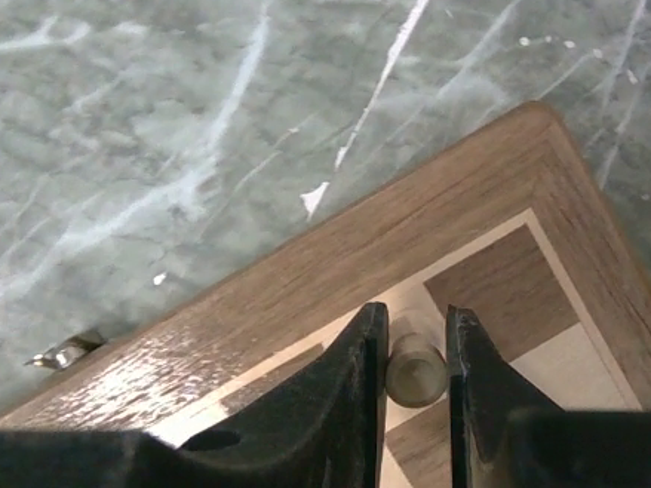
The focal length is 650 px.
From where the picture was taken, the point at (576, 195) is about 158 mm away.
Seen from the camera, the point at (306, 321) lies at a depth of 171 mm.
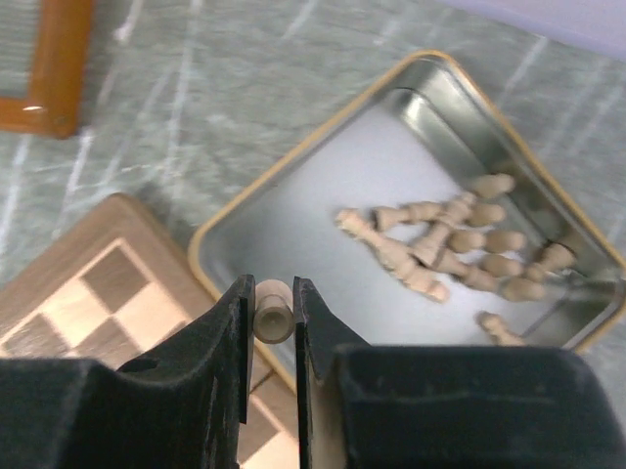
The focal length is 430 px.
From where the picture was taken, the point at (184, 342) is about 87 mm away.
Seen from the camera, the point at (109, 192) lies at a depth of 275 mm.
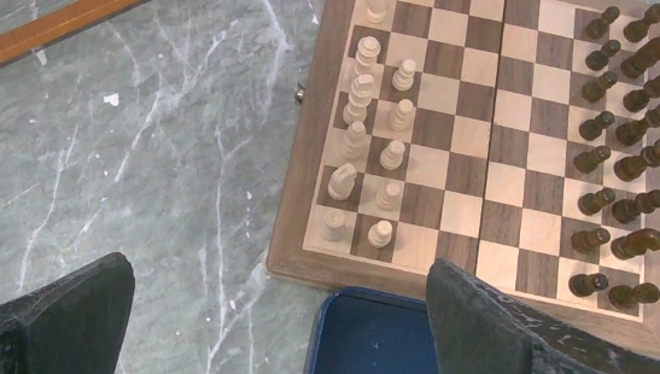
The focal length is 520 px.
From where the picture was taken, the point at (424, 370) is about 366 mm away.
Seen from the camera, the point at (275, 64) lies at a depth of 432 mm.
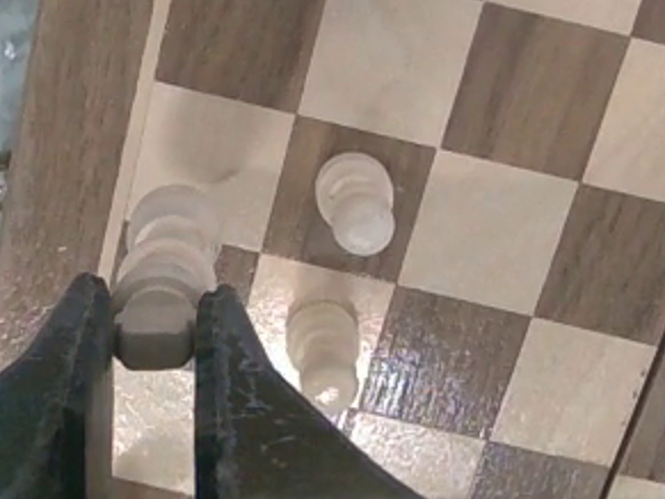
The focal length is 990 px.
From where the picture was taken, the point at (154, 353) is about 137 mm away.
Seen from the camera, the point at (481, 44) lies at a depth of 199 mm.
